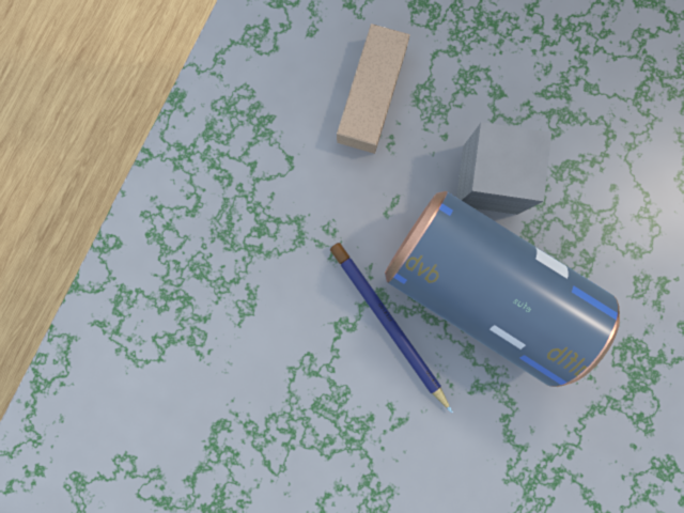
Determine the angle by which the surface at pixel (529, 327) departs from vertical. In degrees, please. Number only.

64

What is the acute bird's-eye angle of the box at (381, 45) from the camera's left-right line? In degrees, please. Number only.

73

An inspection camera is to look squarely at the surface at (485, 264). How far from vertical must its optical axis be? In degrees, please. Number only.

2

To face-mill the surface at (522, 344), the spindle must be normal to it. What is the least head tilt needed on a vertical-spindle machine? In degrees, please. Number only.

46

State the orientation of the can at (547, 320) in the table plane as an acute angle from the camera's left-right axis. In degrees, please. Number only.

33

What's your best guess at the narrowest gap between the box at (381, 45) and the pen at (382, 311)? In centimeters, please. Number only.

6.7

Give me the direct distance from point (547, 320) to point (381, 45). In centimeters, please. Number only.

20.5

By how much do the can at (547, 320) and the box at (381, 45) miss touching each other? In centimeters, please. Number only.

5.1

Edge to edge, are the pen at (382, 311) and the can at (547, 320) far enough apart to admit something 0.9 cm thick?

yes

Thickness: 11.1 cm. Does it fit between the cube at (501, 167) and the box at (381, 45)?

no

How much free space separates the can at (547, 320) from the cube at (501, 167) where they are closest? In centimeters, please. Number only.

0.7

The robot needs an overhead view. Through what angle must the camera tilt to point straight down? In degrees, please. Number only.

5

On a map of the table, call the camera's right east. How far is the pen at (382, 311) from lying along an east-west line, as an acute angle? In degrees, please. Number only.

55

